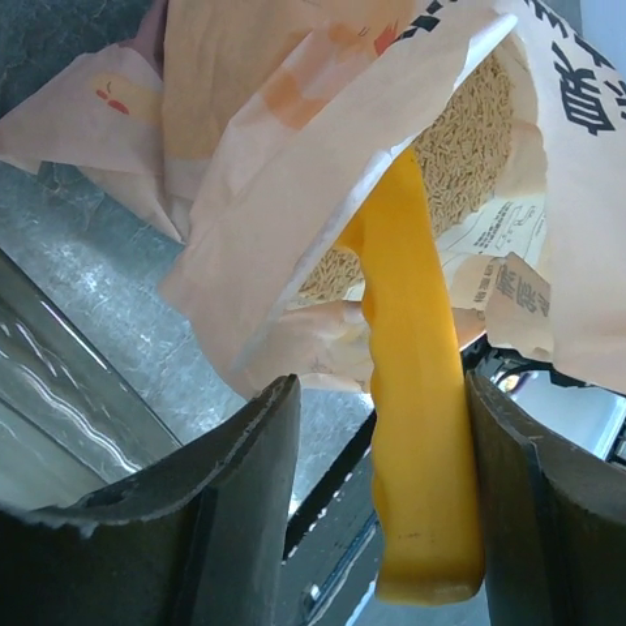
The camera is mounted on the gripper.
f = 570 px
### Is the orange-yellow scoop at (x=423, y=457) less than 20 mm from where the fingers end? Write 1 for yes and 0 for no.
0

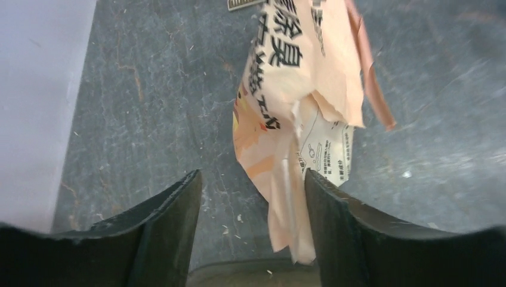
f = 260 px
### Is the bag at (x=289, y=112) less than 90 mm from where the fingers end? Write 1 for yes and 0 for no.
1

